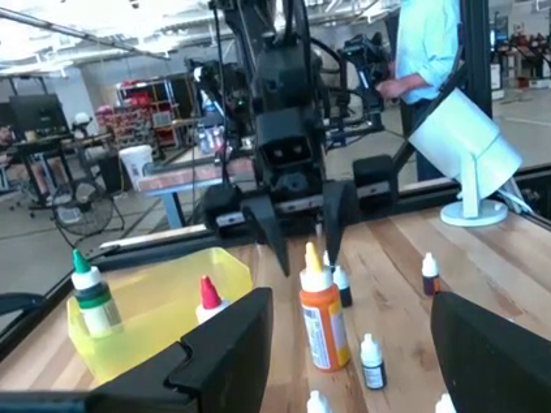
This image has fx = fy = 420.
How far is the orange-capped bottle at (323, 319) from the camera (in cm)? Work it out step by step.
True size ≈ 12.0 cm
Edges: (310, 242), (333, 370)
Apparent size = √((333 - 310)² + (370 - 242)²) = 130 px
Depth = focal length · true size / apparent size = 420 · 12.0 / 130 = 38.8 cm
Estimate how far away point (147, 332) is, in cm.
42.4
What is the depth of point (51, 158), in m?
4.145
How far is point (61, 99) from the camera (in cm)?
410.1
